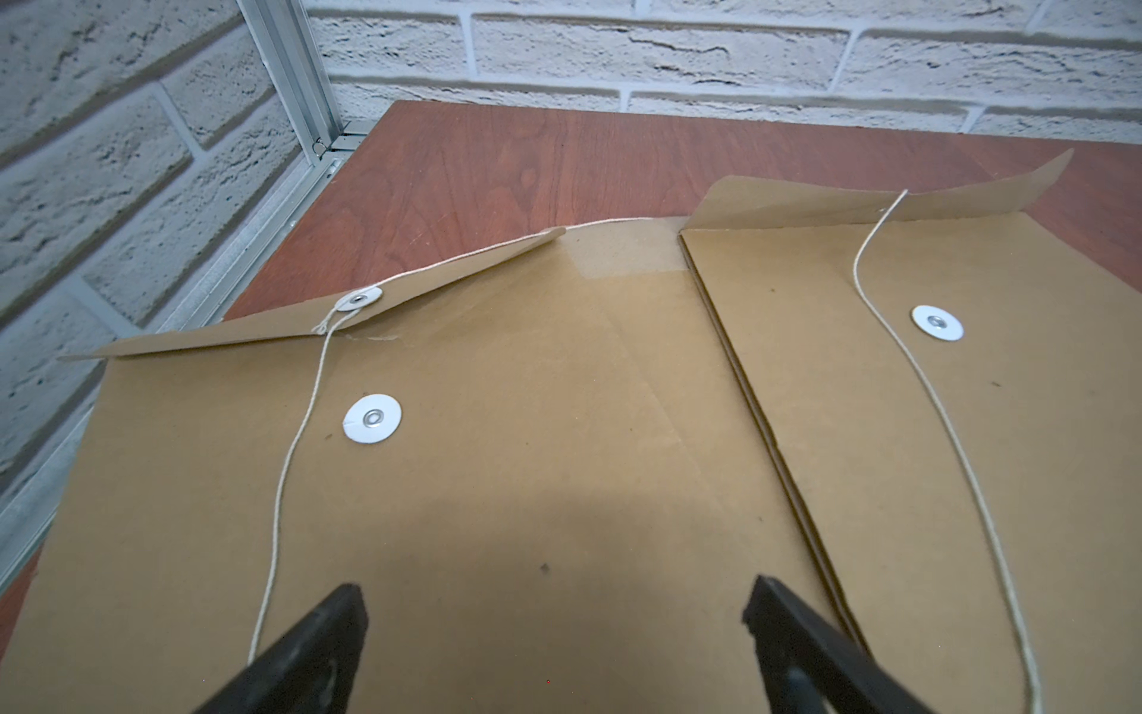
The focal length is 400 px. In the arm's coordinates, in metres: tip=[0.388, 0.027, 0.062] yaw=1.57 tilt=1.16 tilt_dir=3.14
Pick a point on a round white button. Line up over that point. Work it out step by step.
Round white button: pixel (372, 417)
Where the gripper would land: (563, 632)
Gap right in the picture ≈ -0.086 m
Gap up in the picture ≈ 0.078 m
Picture right, in the arm's axes = (cos(yaw), sin(yaw)) = (cos(1.57), sin(1.57)) = (0.001, 1.000)
Picture up, in the arm's axes = (-sin(yaw), cos(yaw)) = (-1.000, 0.001)
Move = gap right × picture right + gap up × picture up = -0.086 × (0.001, 1.000) + 0.078 × (-1.000, 0.001) = (-0.078, -0.086) m
Goal = tip + move = (0.388, 0.027) + (-0.078, -0.086) = (0.310, -0.059) m
Length of the move = √((-0.078)² + (-0.086)²) = 0.116 m
Lined up already (within 0.02 m)? 0.116 ≥ 0.02, so no
